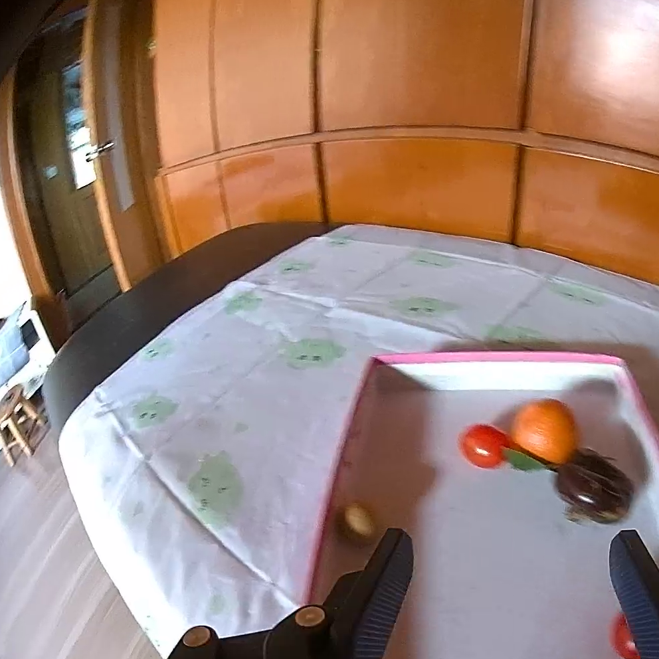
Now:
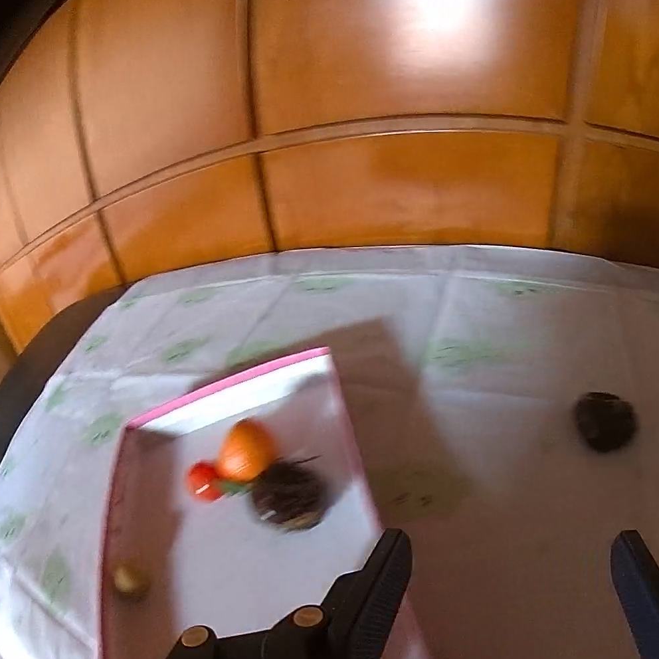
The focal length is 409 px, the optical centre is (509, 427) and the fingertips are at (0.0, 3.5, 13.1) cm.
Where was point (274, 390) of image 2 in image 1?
[552, 380]
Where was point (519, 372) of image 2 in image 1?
out of view
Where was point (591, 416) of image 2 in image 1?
out of view
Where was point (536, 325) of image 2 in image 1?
out of view
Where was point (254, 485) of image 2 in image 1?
[561, 468]
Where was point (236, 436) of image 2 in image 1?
[544, 414]
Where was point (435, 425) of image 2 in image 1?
out of view
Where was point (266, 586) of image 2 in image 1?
[544, 570]
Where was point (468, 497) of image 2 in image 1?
out of view
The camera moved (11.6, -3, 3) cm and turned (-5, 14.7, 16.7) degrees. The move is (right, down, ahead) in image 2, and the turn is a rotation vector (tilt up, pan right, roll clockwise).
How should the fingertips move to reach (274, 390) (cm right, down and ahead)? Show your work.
In image 1: (552, 380)
Lens distortion: too large to triangulate
Depth ~ 26.3 cm
Right of the camera ~ -17.3 cm
Down from the camera ~ -2.7 cm
From the fingertips = (right, down, depth) - fingertips = (-17.3, -2.7, 26.3) - (0.0, 3.5, 13.1) = (-17.3, -6.2, 13.2) cm
If I closed now, would that point be between the fingertips? no
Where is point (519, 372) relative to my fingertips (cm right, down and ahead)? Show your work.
In image 1: out of view, so can't triangulate
Depth ~ 30.7 cm
Right of the camera = (x - centre x) * depth / focal length = (519 - 509) * 30.7 / 409 = 0.8 cm
Down from the camera = (y - centre y) * depth / focal length = (372 - 427) * 30.7 / 409 = -4.1 cm
From the fingertips = (right, down, depth) - fingertips = (0.8, -4.1, 30.7) - (0.0, 3.5, 13.1) = (0.8, -7.6, 17.6) cm
If I closed now, would that point be between the fingertips? no
